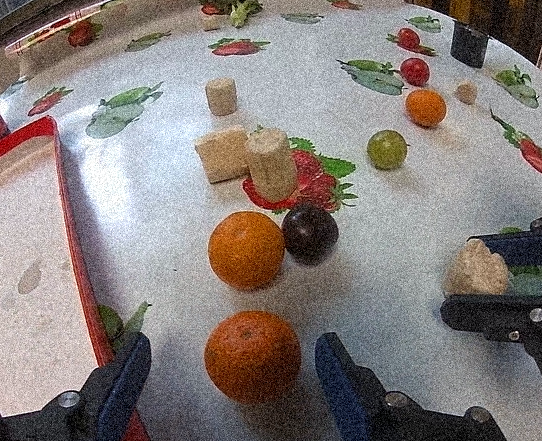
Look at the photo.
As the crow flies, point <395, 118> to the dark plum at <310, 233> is 6.5 inches.
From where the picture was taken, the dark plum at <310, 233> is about 5.6 inches away.
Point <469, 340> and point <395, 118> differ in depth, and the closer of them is point <469, 340>.
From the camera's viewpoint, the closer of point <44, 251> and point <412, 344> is point <412, 344>.
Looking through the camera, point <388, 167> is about 7.7 inches away.
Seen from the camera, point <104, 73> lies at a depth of 13.9 inches.
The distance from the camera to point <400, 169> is 7.9 inches.
